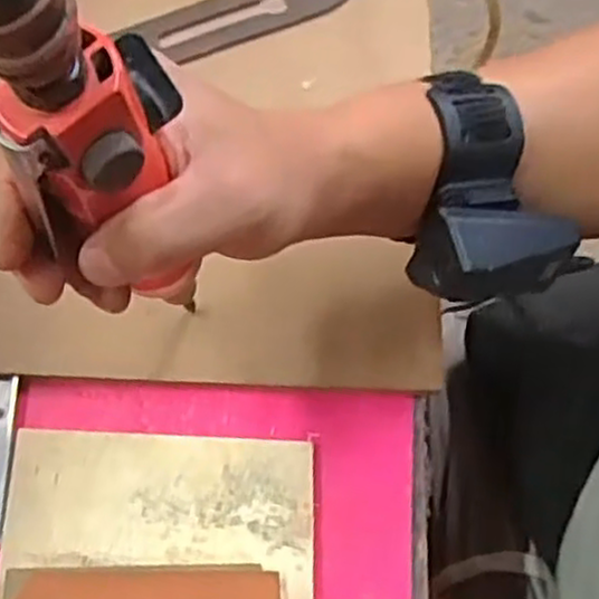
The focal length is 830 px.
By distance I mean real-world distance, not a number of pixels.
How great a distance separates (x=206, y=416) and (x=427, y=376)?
11.1 cm

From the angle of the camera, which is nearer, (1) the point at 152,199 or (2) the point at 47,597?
(1) the point at 152,199

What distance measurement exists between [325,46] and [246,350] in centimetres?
19.9

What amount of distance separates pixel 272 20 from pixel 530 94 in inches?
7.87

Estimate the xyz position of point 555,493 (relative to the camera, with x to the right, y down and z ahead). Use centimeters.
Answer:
(14.4, 11.0, 47.4)

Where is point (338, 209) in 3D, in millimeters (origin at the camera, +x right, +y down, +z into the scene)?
(15, -35, 336)

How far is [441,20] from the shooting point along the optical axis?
1325 millimetres

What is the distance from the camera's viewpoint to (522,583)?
46.8cm

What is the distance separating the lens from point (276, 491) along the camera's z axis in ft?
1.276

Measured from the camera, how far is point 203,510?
382 mm

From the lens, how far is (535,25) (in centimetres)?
136.0

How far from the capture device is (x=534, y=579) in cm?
46.7

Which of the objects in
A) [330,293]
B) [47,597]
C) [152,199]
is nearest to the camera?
[152,199]

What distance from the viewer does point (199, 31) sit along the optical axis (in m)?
0.500

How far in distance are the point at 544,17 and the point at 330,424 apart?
1144mm

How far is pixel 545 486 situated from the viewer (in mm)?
478

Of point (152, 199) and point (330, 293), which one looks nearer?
point (152, 199)

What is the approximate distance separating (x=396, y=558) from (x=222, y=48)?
1.004ft

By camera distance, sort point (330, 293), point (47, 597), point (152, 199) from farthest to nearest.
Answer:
1. point (330, 293)
2. point (47, 597)
3. point (152, 199)

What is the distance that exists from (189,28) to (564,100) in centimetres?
23.9

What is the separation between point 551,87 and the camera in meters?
0.362

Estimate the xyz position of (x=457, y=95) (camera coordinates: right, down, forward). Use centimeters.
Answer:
(6.2, -8.1, 34.3)
